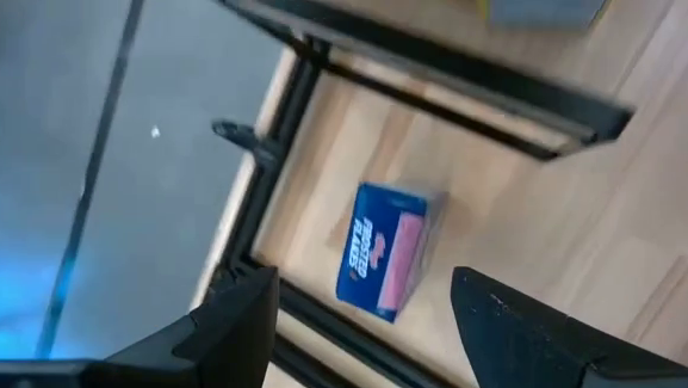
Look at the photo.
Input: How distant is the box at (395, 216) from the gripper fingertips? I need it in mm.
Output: The box at (395, 216) is located 100 mm from the end effector's fingertips.
